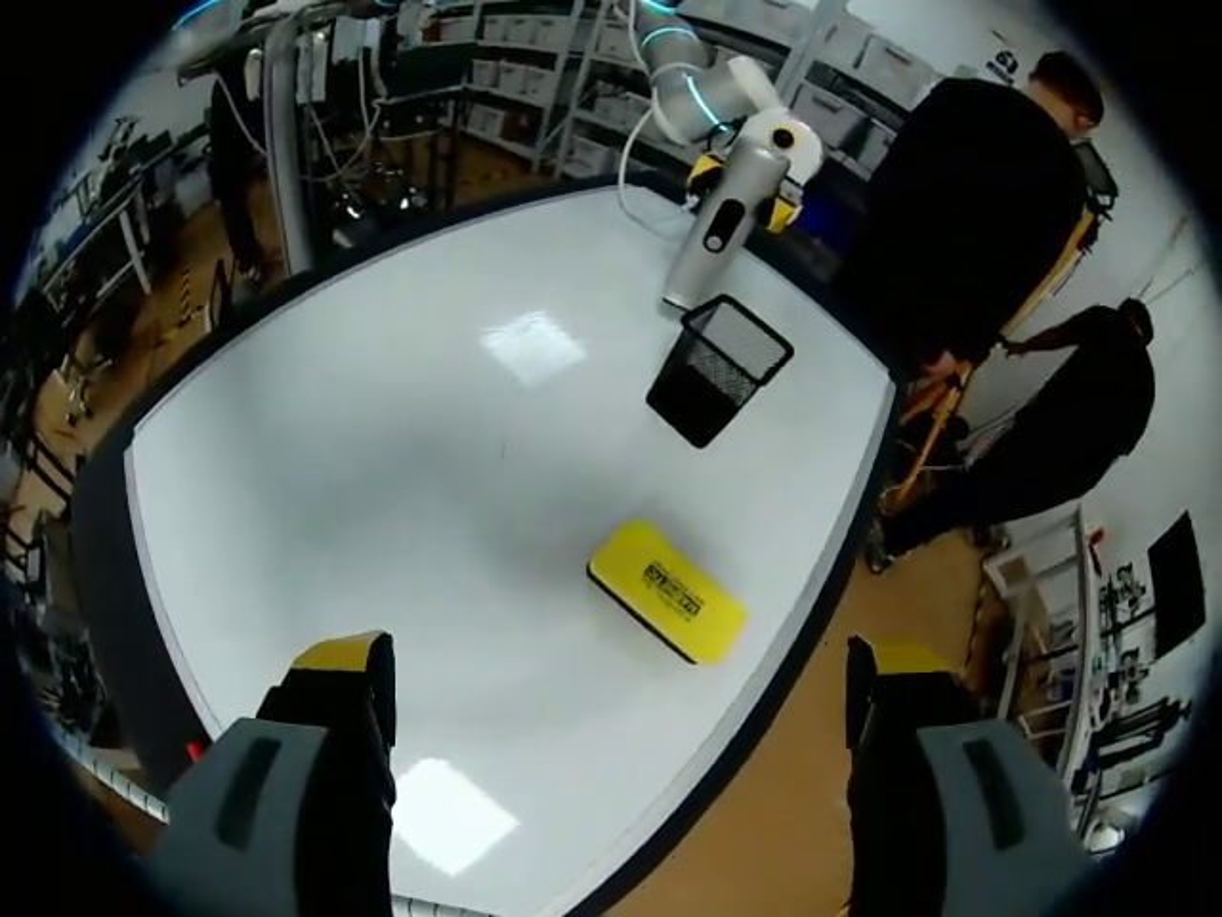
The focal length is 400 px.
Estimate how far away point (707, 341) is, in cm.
27.2
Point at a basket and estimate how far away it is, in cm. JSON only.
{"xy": [715, 383], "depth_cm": 29.4}
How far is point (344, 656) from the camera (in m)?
0.069
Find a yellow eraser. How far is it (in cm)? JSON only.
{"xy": [663, 591], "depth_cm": 25.1}
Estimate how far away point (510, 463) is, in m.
0.296
